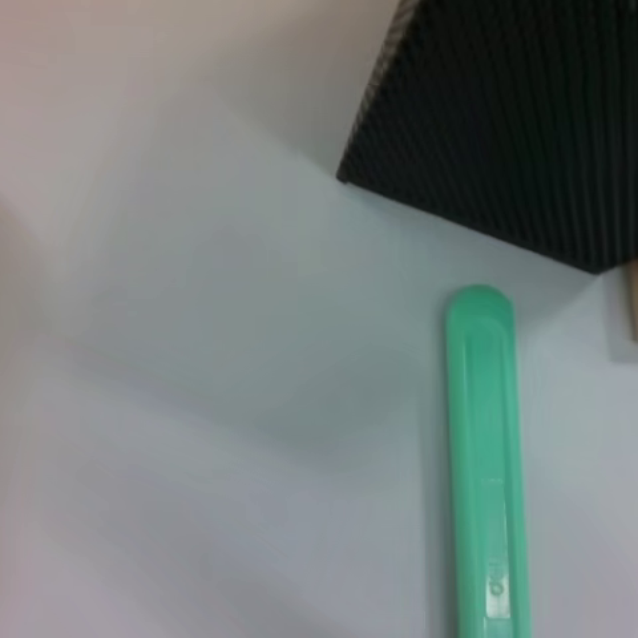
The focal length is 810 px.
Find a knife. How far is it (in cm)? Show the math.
Position in the image: (485, 451)
Edge pixels: (449, 463), (520, 461)
Apparent size = sqrt((520 - 449)^2 + (463 - 461)^2) = 71 px
Physical size: about 1.7 cm
Depth = focal length * physical size / apparent size = 810 * 1.7 / 71 = 19.4 cm
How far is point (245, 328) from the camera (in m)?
0.198
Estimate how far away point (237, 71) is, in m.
0.210
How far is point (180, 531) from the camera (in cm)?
18.8
